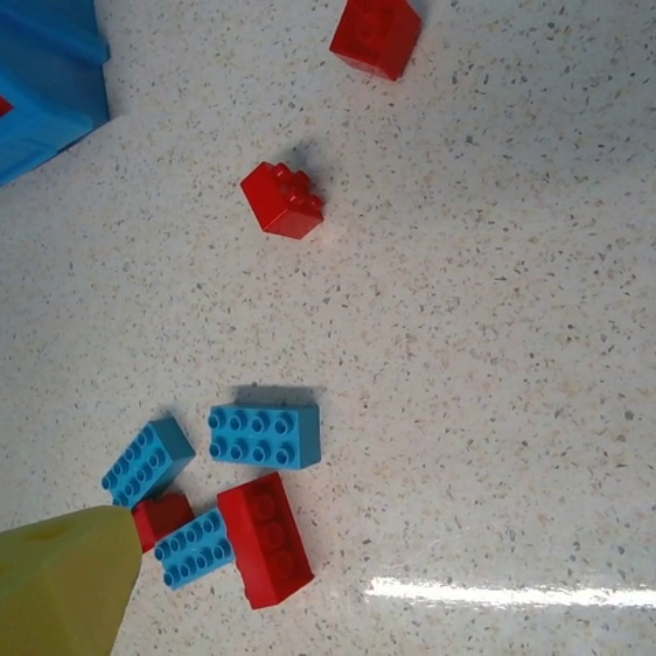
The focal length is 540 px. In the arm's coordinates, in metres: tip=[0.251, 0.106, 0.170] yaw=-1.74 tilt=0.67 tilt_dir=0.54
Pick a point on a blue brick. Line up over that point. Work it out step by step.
Blue brick: at (264, 436)
Spot straight below the gripper: (567, 419)
Gap right in the picture: about -0.155 m
Gap up in the picture: about -0.014 m
Picture right, in the arm's axes = (cos(yaw), sin(yaw)) = (cos(-1.74), sin(-1.74)) = (-0.168, -0.986)
Picture up, in the arm's axes = (-sin(yaw), cos(yaw)) = (0.986, -0.168)
Move = gap right * picture right + gap up * picture up = -0.155 * (-0.168, -0.986) + (-0.014) * (0.986, -0.168) = (0.012, 0.155) m
New position = tip + move = (0.251, 0.106) + (0.012, 0.155) = (0.263, 0.261) m
Distance to move = sqrt(0.012^2 + 0.155^2) = 0.155 m
Lined up already (within 0.02 m)? 0.155 >= 0.02, so no
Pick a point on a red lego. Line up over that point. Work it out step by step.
Red lego: at (274, 567)
Spot straight below the gripper: (567, 419)
Gap right in the picture: about -0.145 m
Gap up in the picture: about -0.082 m
Picture right, in the arm's axes = (cos(yaw), sin(yaw)) = (cos(-1.74), sin(-1.74)) = (-0.168, -0.986)
Picture up, in the arm's axes = (-sin(yaw), cos(yaw)) = (0.986, -0.168)
Move = gap right * picture right + gap up * picture up = -0.145 * (-0.168, -0.986) + (-0.082) * (0.986, -0.168) = (-0.056, 0.157) m
New position = tip + move = (0.251, 0.106) + (-0.056, 0.157) = (0.195, 0.263) m
Distance to move = sqrt((-0.056)^2 + 0.157^2) = 0.167 m
Lined up already (within 0.02 m)? 0.167 >= 0.02, so no
